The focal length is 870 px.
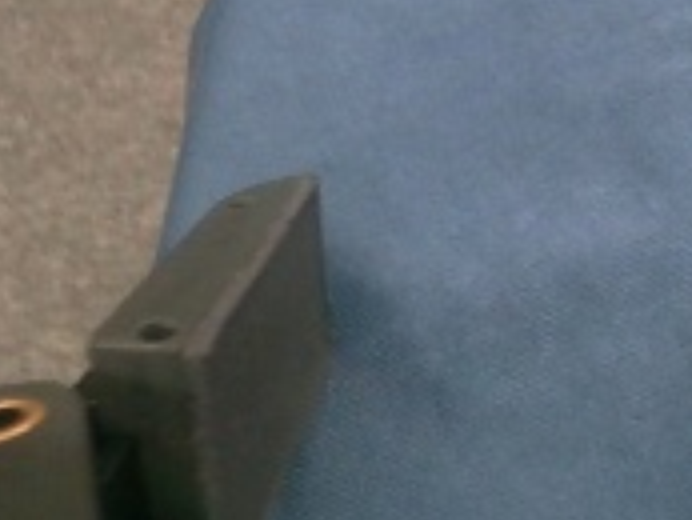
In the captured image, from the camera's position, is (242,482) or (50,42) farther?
(50,42)

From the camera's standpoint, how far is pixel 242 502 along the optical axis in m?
0.075

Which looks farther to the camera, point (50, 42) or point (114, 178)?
point (50, 42)

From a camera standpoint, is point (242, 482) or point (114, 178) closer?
point (242, 482)

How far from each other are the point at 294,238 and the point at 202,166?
45 millimetres

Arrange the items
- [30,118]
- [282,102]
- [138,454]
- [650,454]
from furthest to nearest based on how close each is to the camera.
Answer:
[30,118] > [282,102] > [650,454] > [138,454]

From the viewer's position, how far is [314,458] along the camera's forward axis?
10.7cm

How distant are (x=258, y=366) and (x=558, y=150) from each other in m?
0.058

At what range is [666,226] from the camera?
0.359 ft

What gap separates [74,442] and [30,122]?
881 mm

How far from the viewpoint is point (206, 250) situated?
8.3cm

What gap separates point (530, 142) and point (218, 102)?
0.046 metres

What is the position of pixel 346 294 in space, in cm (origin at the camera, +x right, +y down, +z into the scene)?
(0.0, 0.4, 11.5)

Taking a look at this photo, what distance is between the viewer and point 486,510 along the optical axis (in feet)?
0.331

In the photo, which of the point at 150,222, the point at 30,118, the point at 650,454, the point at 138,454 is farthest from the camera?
the point at 30,118

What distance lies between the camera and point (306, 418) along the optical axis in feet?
0.337

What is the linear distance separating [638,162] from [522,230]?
0.062 feet

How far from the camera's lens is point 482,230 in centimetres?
11.4

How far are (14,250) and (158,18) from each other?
268mm

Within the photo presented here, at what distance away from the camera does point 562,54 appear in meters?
0.123

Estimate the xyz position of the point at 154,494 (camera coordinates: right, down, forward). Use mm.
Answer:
(-14, 18, 72)

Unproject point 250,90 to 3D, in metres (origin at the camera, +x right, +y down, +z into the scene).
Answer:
(-0.013, -0.025, 0.129)

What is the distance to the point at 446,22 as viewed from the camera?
12.8cm
